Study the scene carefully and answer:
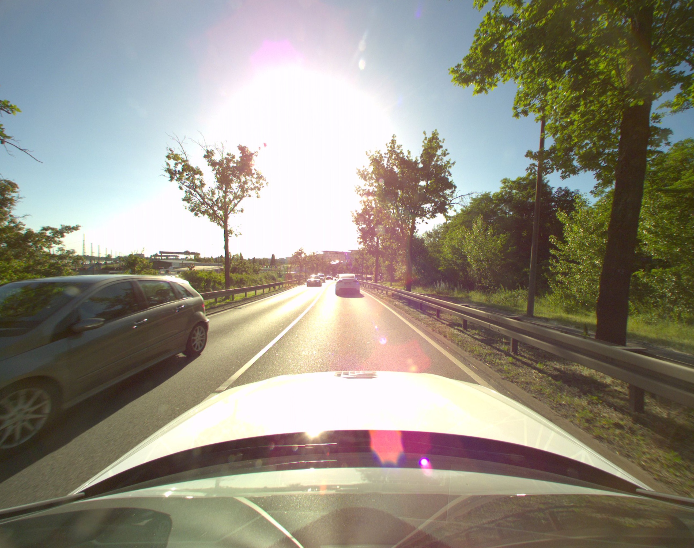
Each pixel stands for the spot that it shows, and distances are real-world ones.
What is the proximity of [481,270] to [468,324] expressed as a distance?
46.2ft

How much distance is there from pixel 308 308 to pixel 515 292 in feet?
35.8

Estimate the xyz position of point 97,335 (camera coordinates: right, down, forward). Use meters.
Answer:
(-3.08, 0.76, 3.15)

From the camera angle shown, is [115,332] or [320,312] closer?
[115,332]

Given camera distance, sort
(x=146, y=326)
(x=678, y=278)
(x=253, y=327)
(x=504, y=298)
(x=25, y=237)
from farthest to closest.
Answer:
(x=504, y=298)
(x=25, y=237)
(x=678, y=278)
(x=253, y=327)
(x=146, y=326)

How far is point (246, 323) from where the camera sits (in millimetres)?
8300

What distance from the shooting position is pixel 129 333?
3491 millimetres

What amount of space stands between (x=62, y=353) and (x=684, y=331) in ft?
39.8

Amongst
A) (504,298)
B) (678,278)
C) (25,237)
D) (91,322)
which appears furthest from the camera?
(504,298)

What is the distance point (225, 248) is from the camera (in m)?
15.3

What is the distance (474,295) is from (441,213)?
591cm

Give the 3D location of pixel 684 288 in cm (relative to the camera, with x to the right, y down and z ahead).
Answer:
(976, 47, 762)

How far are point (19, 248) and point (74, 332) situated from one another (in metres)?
11.2

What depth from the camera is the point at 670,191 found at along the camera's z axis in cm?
1199

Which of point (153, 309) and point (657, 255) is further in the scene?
point (657, 255)

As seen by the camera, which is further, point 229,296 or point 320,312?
point 229,296

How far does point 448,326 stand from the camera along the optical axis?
7.05 m

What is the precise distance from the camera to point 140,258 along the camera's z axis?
2060 centimetres

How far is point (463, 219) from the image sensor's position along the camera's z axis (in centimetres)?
2955

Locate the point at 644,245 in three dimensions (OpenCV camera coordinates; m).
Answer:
(9.01, -0.81, 7.99)

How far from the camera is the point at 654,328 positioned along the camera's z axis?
7010mm

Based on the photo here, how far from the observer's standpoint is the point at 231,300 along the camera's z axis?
1400cm

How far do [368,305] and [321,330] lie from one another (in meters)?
5.80
